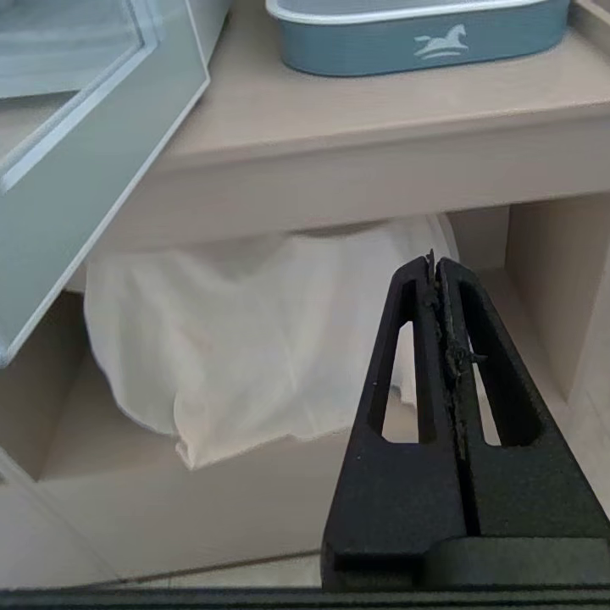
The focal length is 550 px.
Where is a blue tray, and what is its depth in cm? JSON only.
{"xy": [419, 35], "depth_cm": 56.3}
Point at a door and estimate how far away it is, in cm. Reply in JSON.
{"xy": [13, 160], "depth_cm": 28.7}
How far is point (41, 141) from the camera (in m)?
0.311
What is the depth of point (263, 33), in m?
0.701
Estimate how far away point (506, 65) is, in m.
0.581
